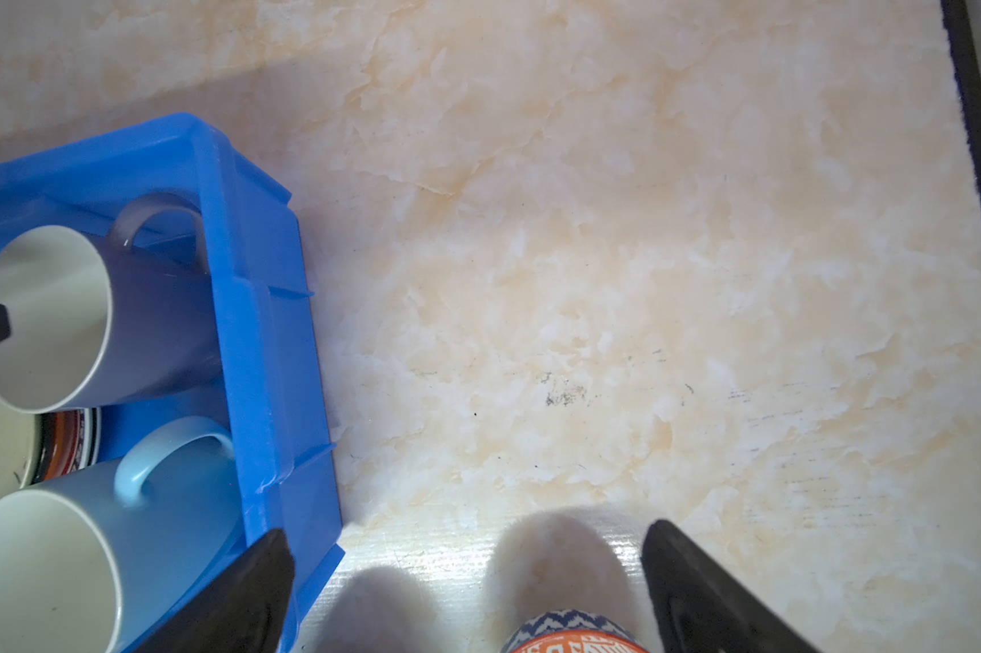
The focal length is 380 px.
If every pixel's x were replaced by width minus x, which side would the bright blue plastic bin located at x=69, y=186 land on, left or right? Right.
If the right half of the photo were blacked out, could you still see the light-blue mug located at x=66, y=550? Yes.
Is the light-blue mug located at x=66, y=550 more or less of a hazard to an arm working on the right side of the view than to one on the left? Less.
